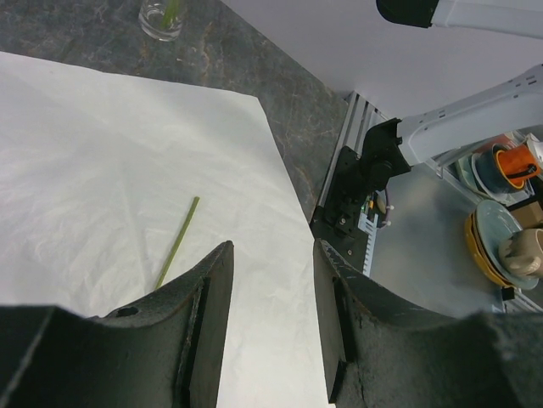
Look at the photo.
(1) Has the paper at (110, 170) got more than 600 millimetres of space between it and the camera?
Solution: No
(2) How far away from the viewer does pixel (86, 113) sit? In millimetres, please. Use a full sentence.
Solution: Pixel (86, 113) sits 421 millimetres from the camera.
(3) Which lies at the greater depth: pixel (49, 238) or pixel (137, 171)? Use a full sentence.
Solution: Of pixel (49, 238) and pixel (137, 171), the more remote from the camera is pixel (137, 171).
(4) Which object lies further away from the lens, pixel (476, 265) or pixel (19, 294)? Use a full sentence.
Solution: Between pixel (476, 265) and pixel (19, 294), the one lying at greater depth is pixel (476, 265).
